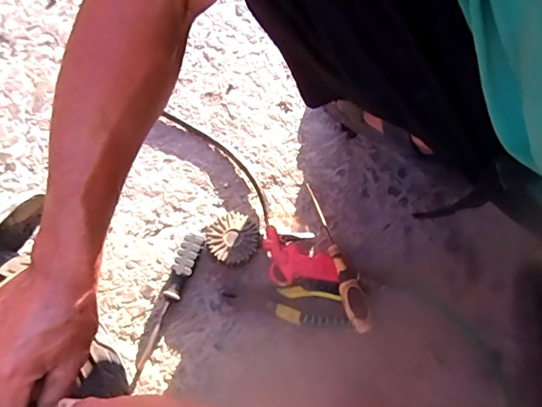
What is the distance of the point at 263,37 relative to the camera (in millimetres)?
748

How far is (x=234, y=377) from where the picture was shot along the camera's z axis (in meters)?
0.581

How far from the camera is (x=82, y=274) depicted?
1.211 feet

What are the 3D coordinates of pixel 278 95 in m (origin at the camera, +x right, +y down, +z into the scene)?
(0.012, -0.171, 0.717)

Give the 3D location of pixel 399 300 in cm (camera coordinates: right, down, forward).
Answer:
(17.7, 13.3, 62.2)

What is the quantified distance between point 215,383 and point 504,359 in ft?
1.276

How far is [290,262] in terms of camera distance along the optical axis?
610mm

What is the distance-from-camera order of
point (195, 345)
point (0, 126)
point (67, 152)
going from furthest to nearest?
point (0, 126), point (195, 345), point (67, 152)

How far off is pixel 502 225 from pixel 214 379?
1.477 feet

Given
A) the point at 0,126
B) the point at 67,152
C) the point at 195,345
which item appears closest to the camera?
the point at 67,152

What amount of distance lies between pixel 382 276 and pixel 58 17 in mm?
666

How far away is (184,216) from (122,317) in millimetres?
159

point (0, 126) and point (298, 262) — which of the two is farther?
point (0, 126)

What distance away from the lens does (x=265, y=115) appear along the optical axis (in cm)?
70.4

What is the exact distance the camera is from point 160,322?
1.945 ft

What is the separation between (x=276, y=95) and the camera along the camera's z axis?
716mm

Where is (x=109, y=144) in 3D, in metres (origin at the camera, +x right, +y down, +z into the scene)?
(-0.120, -0.044, 0.340)

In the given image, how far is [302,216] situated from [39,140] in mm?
407

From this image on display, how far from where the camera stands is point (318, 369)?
23.29 inches

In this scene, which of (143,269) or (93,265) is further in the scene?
(143,269)

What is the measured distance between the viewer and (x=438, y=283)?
63.1cm

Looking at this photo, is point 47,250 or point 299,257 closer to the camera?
point 47,250

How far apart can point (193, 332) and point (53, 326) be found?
0.262 meters
